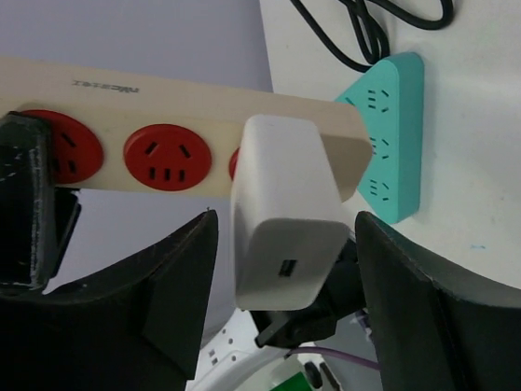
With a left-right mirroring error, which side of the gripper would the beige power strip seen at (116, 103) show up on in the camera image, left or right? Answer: Right.
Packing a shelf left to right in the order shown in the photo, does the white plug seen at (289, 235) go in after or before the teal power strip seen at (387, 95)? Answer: Before.
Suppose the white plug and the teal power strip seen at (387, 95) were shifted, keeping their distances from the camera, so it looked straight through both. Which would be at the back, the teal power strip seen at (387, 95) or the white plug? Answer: The teal power strip.
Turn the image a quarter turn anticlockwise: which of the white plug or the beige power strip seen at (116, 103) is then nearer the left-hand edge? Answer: The beige power strip.
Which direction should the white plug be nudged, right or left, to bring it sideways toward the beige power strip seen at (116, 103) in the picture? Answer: Left.
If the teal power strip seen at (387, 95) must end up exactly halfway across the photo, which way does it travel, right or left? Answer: Left.
